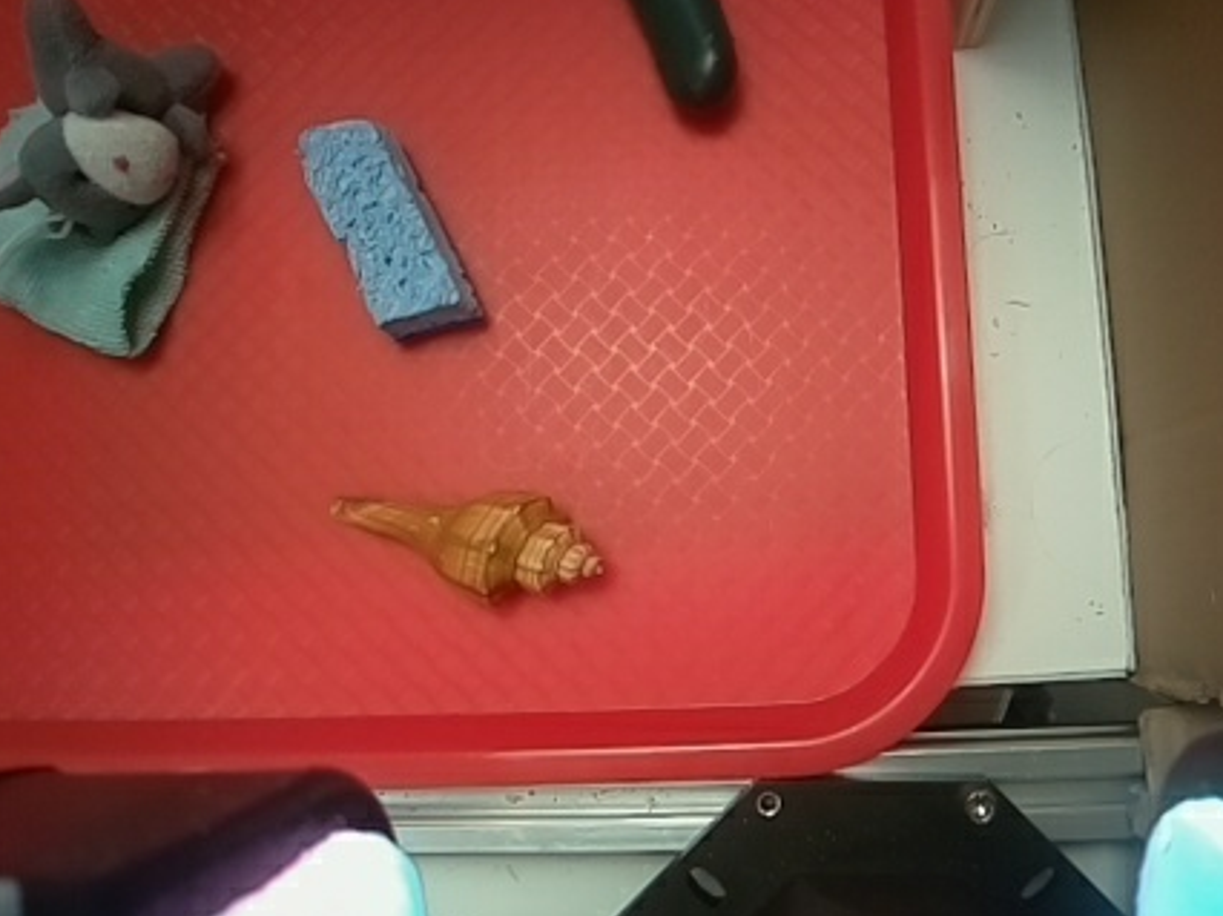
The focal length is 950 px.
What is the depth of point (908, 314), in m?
0.28
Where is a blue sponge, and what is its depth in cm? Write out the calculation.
Location: (389, 225)
Edge pixels: (335, 124), (435, 330)
Size in the image = √((435 - 335)² + (330 - 124)²) = 229 px
Physical size ≈ 6.8 cm
Distance = focal length × physical size / size in the image = 950 × 6.8 / 229 = 28.2 cm
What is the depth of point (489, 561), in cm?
25.6
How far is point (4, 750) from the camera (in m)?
0.27
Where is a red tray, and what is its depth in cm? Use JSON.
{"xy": [724, 647], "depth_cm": 27.7}
